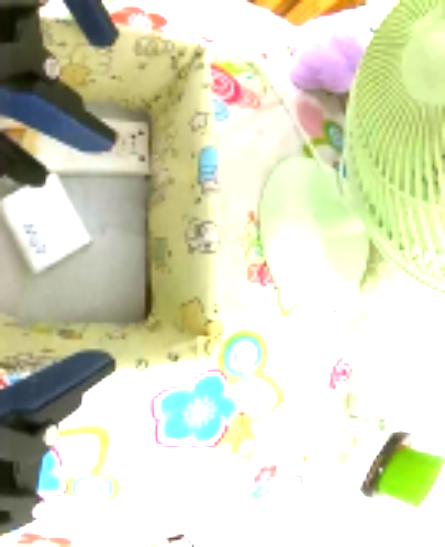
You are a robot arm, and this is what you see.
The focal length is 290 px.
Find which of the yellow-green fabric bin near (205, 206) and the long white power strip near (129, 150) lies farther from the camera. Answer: That's the long white power strip.
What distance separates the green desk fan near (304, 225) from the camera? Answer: It's 284 mm away.
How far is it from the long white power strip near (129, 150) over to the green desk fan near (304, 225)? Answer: roughly 183 mm
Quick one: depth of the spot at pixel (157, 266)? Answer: Depth: 188 mm.
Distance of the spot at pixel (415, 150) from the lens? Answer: It's 106 mm away.
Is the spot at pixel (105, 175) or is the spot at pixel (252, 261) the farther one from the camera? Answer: My answer is the spot at pixel (252, 261).
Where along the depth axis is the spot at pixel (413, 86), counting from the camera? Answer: 99 mm, roughly.
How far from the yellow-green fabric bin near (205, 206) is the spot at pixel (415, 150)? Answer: I'd say 110 mm.
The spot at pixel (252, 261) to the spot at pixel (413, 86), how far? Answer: 205 mm
